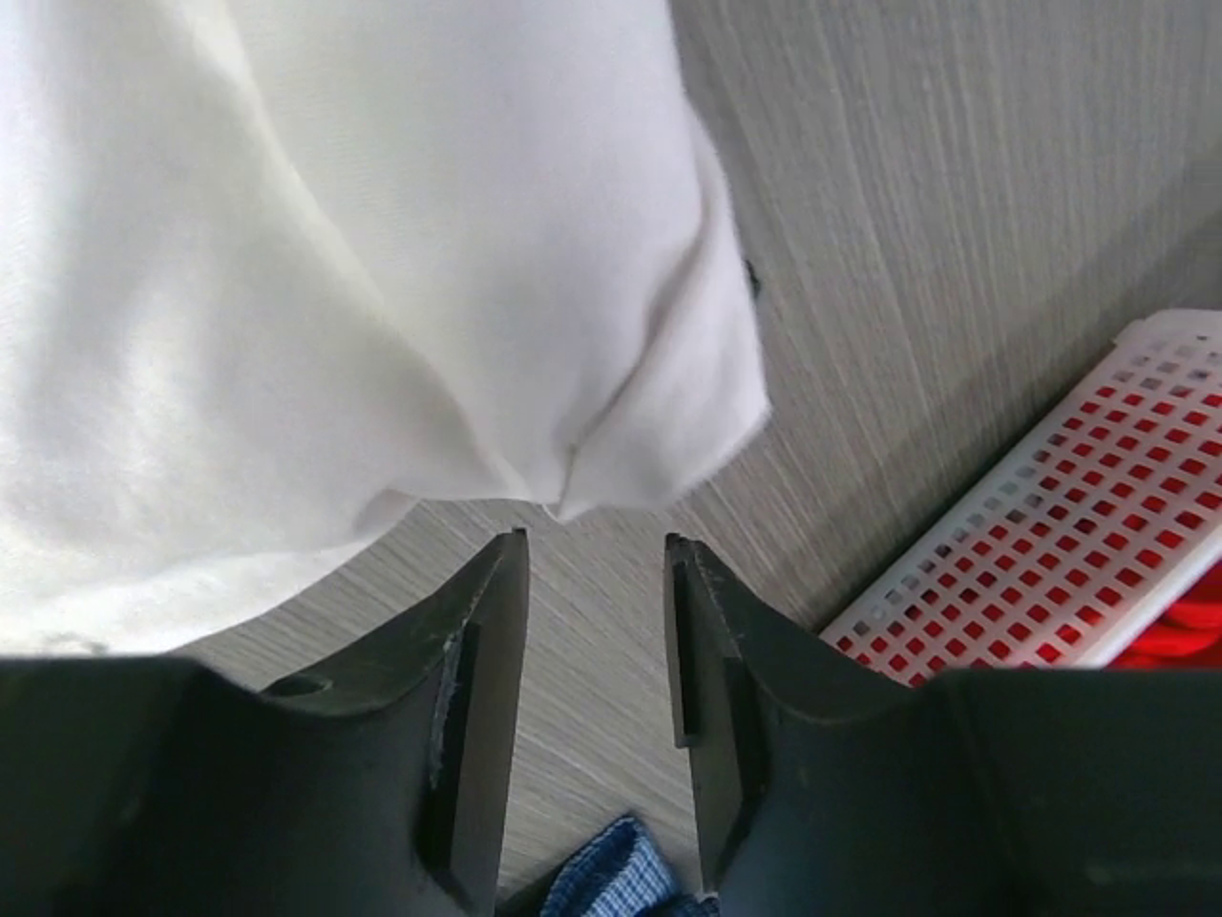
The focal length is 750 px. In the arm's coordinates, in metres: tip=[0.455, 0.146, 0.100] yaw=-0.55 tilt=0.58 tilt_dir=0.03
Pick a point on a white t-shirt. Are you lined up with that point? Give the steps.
White t-shirt: at (350, 262)
Going straight down, the gripper lands at: (463, 383)
Gap right in the picture: about -0.029 m
Gap up in the picture: about 0.046 m
Picture right, in the arm's axes = (cos(yaw), sin(yaw)) = (cos(-0.55), sin(-0.55)) = (0.853, -0.523)
Picture up, in the arm's axes = (-sin(yaw), cos(yaw)) = (0.523, 0.853)
Move = gap right * picture right + gap up * picture up = -0.029 * (0.853, -0.523) + 0.046 * (0.523, 0.853) = (-0.001, 0.054) m
Target = tip + move = (0.455, 0.146) + (-0.001, 0.054) = (0.454, 0.200) m
Distance to move = sqrt((-0.001)^2 + 0.054^2) = 0.054 m
Lined up (within 0.02 m)? 0.054 >= 0.02, so no
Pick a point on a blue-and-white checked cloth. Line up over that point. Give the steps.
Blue-and-white checked cloth: at (617, 877)
Going straight down, the gripper lands at: (463, 383)
Gap right in the picture: about 0.047 m
Gap up in the picture: about -0.279 m
Picture right, in the arm's axes = (cos(yaw), sin(yaw)) = (cos(-0.55), sin(-0.55)) = (0.853, -0.523)
Picture up, in the arm's axes = (-sin(yaw), cos(yaw)) = (0.523, 0.853)
Move = gap right * picture right + gap up * picture up = 0.047 * (0.853, -0.523) + (-0.279) * (0.523, 0.853) = (-0.106, -0.263) m
Target = tip + move = (0.455, 0.146) + (-0.106, -0.263) = (0.349, -0.117) m
Distance to move = sqrt((-0.106)^2 + (-0.263)^2) = 0.284 m
Lined up before moving (within 0.02 m)? 0.284 >= 0.02, so no
